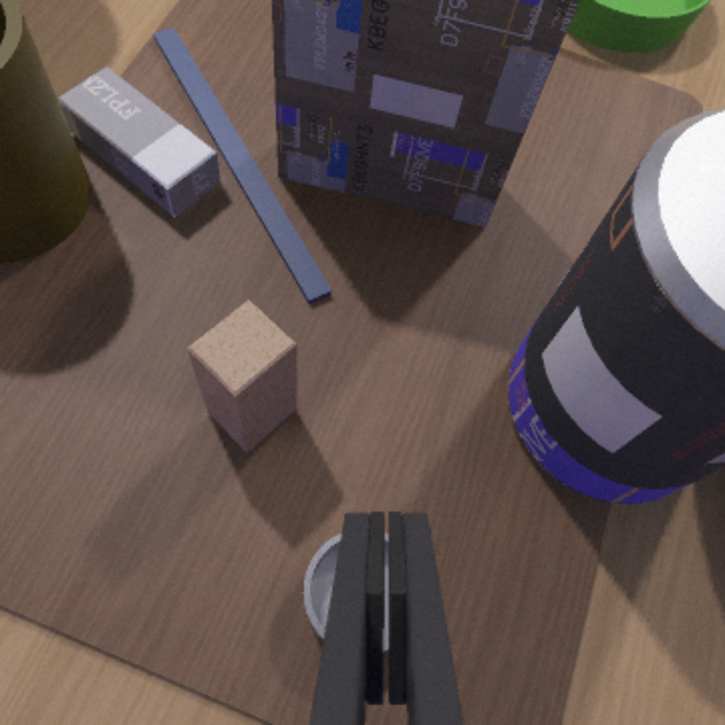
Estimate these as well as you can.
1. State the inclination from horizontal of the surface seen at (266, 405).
90 deg.
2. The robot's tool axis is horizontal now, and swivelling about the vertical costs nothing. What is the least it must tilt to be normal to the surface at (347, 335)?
90 deg.
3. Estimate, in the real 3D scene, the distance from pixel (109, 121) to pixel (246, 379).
0.135 metres.
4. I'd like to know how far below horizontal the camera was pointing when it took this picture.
65 deg.
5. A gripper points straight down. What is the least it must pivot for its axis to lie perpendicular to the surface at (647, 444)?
90 deg.
